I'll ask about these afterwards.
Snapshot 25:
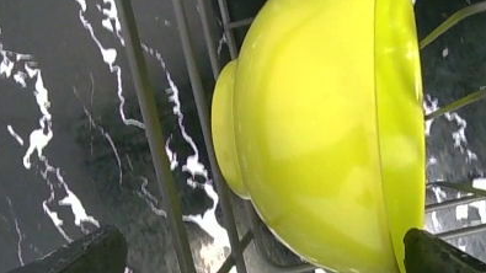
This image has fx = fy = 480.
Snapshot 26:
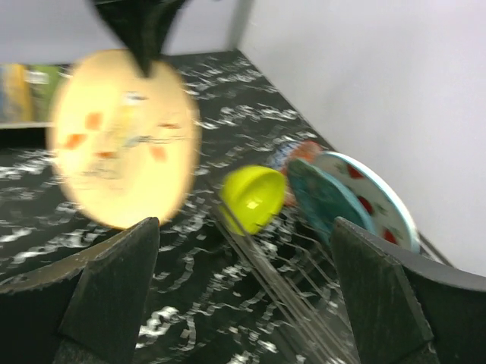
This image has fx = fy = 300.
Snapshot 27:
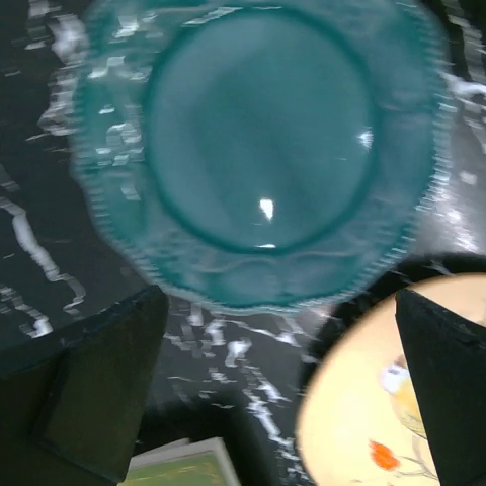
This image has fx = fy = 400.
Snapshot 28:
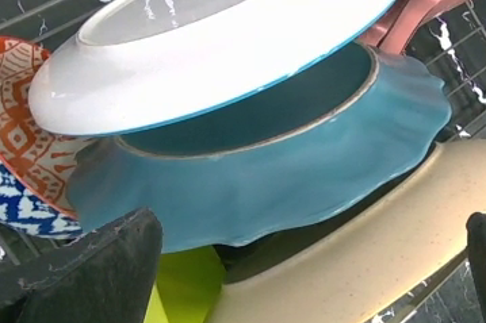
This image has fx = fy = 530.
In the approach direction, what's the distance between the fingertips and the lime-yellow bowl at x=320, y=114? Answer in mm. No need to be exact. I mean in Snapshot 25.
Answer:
~7 millimetres
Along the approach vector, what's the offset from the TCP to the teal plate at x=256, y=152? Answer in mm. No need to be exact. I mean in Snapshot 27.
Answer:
~107 millimetres
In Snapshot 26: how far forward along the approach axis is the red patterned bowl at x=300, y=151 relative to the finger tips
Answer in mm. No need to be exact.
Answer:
~271 millimetres
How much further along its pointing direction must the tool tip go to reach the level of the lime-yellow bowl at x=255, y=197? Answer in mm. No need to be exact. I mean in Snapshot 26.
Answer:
~209 millimetres
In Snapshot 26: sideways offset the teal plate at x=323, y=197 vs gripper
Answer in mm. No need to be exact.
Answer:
right 121 millimetres
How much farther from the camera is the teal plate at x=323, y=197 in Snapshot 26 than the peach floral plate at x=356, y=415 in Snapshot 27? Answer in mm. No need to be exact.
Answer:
198 millimetres
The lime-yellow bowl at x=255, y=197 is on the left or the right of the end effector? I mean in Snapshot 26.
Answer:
right
